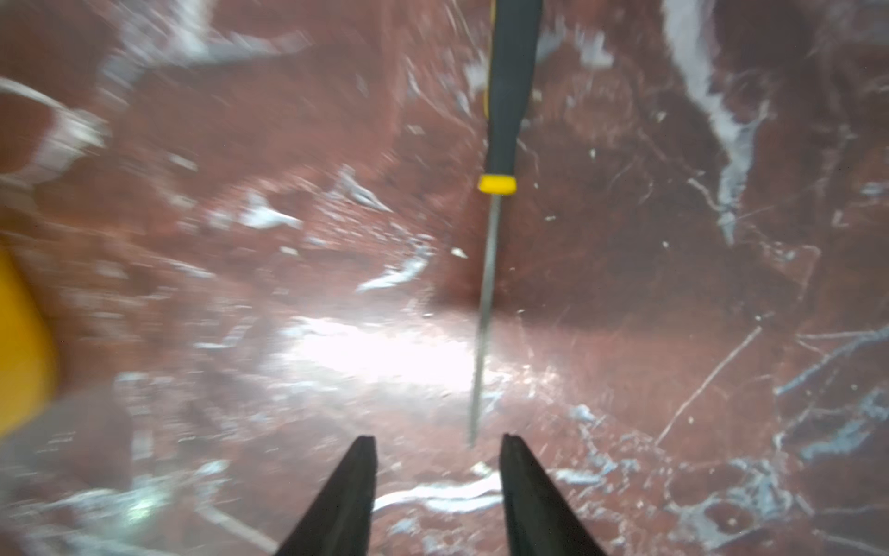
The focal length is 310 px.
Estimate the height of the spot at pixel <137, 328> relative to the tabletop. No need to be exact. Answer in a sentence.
Measured up from the tabletop, the spot at pixel <137, 328> is at 0 mm.
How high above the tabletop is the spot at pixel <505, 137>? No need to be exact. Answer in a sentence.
Relative to the tabletop, the height of the spot at pixel <505, 137> is 15 mm.
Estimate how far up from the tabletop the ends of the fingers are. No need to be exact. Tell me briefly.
The tool tip's height over the tabletop is 49 mm.
